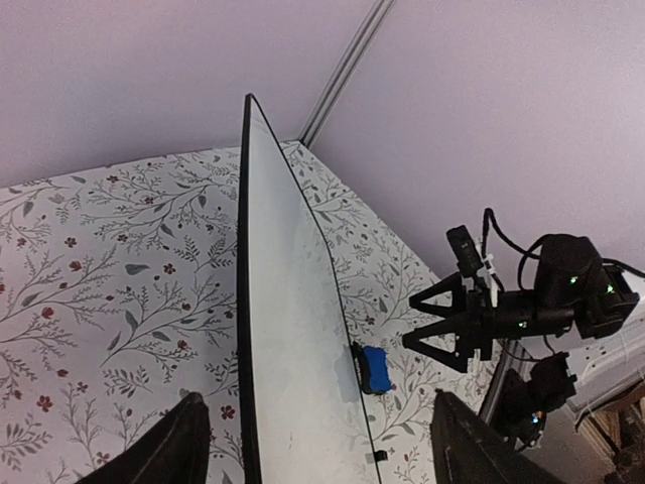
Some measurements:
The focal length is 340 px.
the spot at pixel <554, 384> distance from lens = 17.3 in
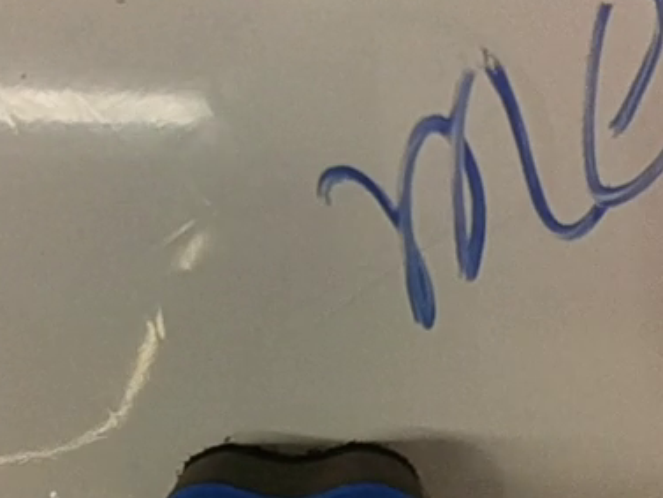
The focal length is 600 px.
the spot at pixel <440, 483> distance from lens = 3.5 in
